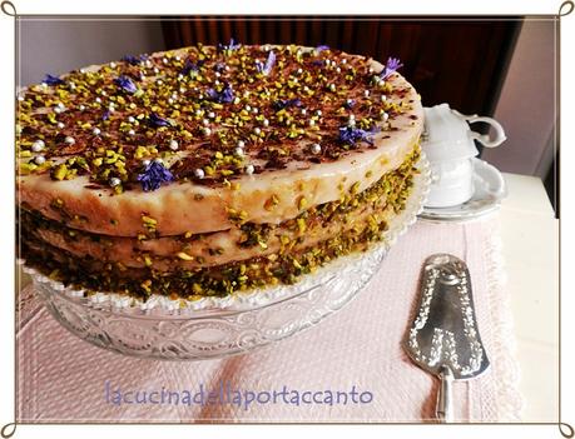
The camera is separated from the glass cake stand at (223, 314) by 414 mm.
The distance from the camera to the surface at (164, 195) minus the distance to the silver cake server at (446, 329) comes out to -68 mm.
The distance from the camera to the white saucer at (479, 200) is 568 mm.
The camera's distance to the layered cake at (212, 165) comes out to 393 mm.
